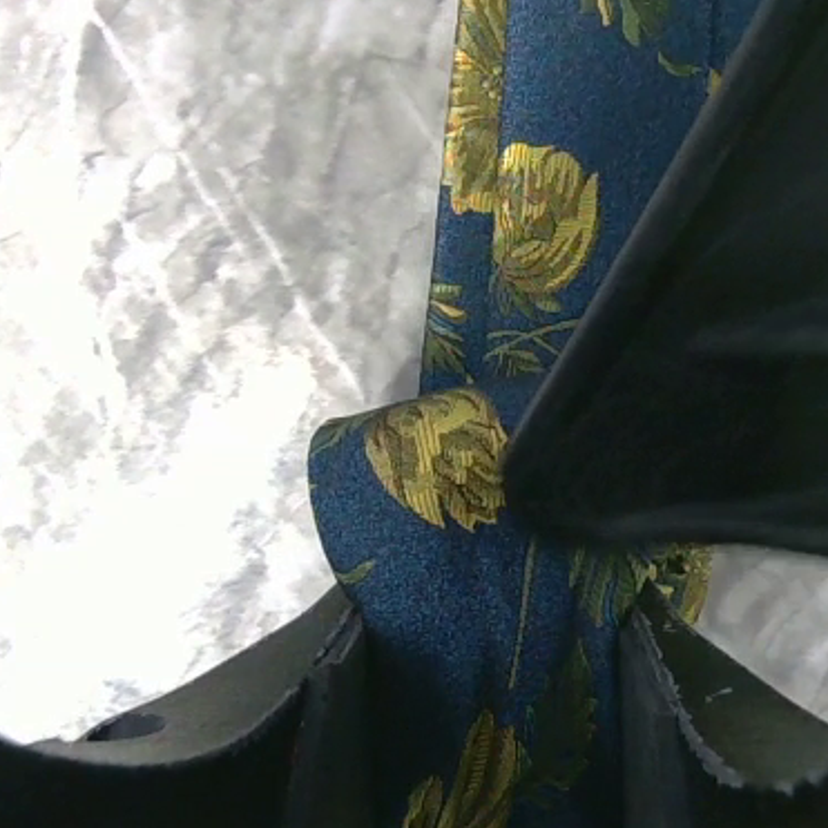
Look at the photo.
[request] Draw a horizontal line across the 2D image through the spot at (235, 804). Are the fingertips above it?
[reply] Yes.
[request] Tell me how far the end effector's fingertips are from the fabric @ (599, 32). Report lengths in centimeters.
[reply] ~8.9 centimeters.
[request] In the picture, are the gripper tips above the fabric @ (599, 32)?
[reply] No.
